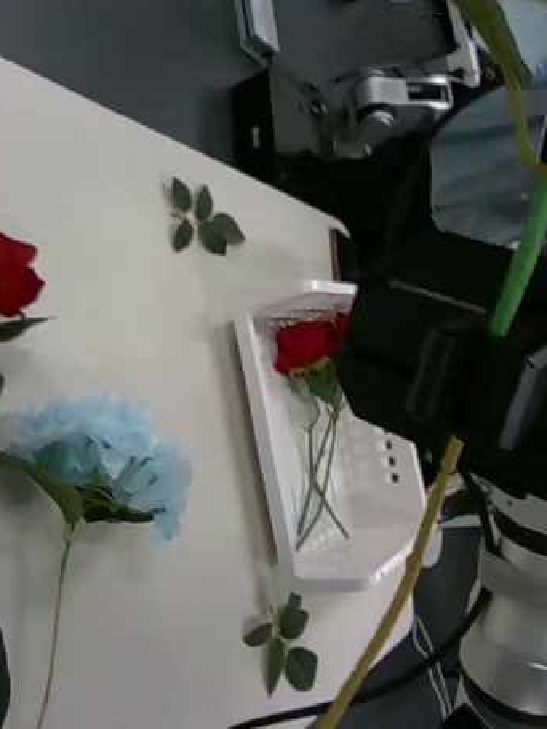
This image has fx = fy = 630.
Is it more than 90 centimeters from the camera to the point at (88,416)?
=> no
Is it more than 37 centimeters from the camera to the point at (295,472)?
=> yes
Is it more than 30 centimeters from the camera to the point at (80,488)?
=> yes
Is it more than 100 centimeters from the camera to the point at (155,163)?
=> no
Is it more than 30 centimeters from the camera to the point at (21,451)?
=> yes
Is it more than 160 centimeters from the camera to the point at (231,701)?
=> no
